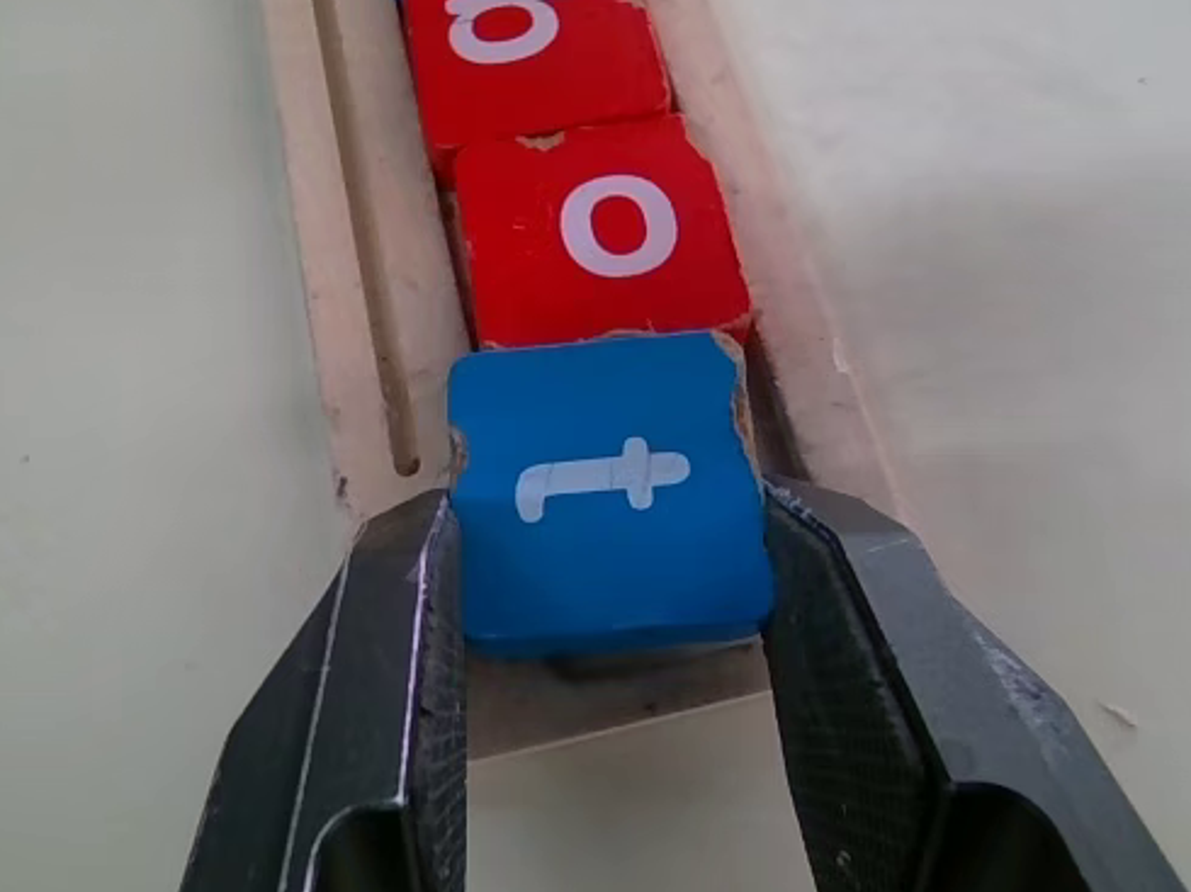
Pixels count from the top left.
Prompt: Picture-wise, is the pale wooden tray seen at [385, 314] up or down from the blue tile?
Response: Up.

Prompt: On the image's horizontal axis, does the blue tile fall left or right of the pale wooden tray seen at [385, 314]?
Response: Right.

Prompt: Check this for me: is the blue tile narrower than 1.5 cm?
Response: No.

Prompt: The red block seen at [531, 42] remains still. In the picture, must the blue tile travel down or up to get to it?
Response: Up.

